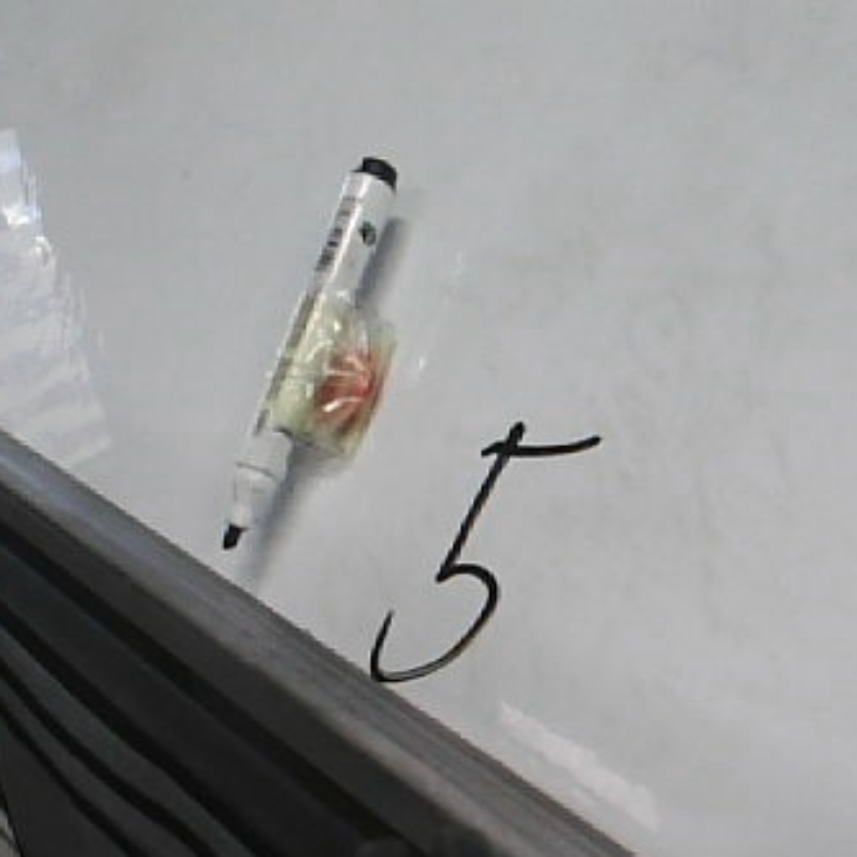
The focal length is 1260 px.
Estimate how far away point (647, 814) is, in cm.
29.5
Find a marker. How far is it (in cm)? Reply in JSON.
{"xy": [330, 361], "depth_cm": 38.6}
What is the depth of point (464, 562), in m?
0.352
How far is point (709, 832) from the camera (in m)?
0.285
